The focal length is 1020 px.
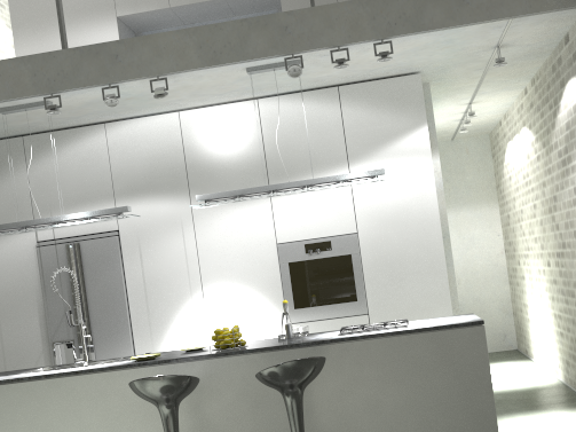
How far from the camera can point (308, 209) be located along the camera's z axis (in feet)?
28.7

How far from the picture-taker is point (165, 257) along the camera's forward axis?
886 cm

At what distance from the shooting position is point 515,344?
555 inches

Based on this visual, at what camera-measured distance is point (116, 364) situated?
700 centimetres

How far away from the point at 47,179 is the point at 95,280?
1.00 m

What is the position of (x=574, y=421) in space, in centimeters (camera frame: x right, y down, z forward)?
(226, 162, 803)

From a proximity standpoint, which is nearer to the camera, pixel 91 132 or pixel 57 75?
pixel 57 75

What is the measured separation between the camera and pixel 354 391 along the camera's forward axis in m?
6.76

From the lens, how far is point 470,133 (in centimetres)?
1383

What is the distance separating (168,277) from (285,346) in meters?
2.30

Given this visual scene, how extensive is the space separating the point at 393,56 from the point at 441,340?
7.86 feet

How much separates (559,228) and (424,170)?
161cm

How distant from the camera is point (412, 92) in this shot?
8.70m

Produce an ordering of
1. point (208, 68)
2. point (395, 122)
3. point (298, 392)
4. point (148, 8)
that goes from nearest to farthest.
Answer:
point (298, 392) < point (208, 68) < point (395, 122) < point (148, 8)

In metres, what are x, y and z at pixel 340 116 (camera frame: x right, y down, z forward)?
(0.45, -0.85, 8.76)

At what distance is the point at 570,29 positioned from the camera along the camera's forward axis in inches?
307

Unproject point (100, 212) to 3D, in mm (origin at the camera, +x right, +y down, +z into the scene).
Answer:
(-1421, -25, 7650)

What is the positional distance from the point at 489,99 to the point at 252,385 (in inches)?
208

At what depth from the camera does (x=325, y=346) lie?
22.3ft

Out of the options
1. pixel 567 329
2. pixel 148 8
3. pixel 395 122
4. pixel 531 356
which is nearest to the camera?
pixel 395 122

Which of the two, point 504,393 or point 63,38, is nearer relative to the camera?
point 63,38

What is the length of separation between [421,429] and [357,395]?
0.47m
